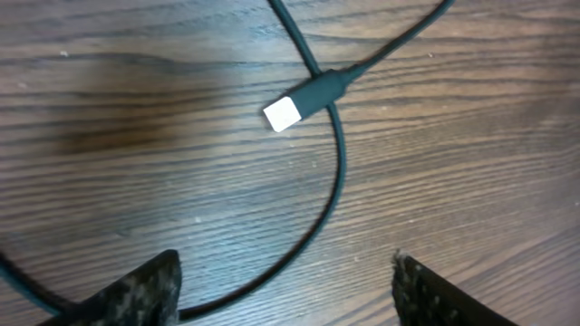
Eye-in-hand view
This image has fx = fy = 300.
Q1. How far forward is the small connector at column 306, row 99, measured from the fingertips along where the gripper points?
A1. 0.062 meters

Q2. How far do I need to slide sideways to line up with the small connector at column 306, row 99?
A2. Right: 0.008 meters

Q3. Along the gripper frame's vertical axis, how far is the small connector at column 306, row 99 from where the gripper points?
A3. Up: 0.040 meters

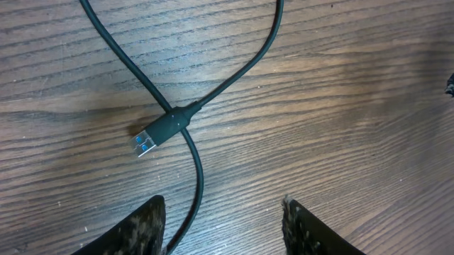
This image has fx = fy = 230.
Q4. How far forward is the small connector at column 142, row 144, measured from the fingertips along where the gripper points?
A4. 0.050 meters

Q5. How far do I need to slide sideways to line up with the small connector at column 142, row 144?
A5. Left: 0.051 meters

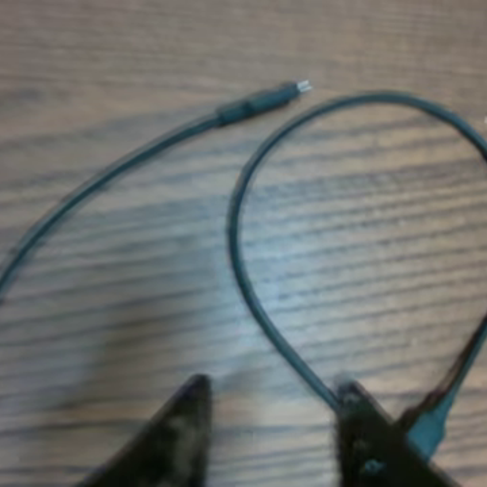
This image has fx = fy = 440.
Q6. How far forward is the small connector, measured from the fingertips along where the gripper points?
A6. 0.123 meters

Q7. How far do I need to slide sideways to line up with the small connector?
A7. Left: 0.004 meters

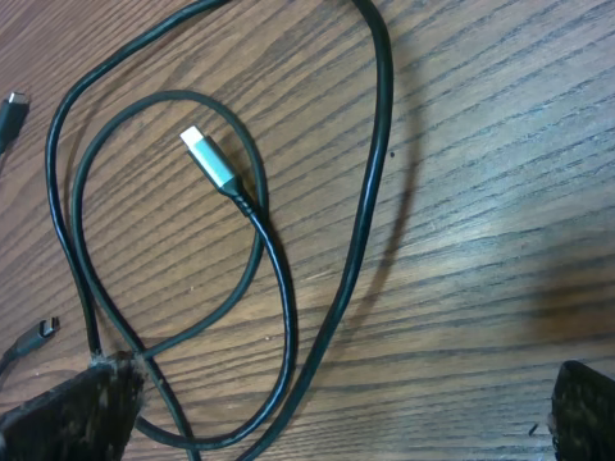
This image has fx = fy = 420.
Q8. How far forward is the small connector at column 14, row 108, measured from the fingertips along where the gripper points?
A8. 0.179 meters

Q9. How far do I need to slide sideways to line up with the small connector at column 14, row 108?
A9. Left: 0.203 meters

